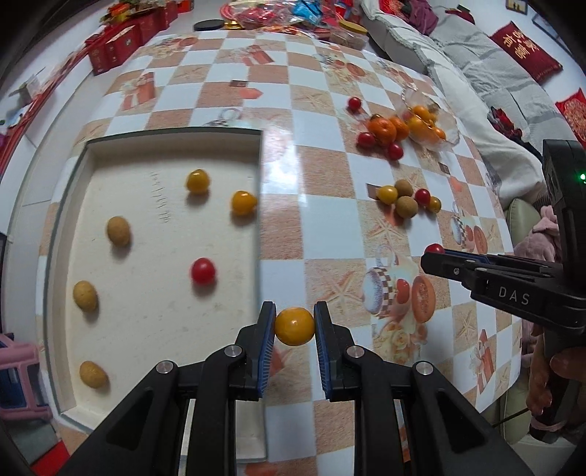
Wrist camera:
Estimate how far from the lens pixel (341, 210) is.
That's 225 mm.
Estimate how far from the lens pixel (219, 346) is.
That's 164 mm.
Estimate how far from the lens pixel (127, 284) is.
That's 156 mm.
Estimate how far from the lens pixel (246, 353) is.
That's 76 mm.
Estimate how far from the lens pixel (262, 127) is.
That's 235 mm.
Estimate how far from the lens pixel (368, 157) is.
That's 257 mm.
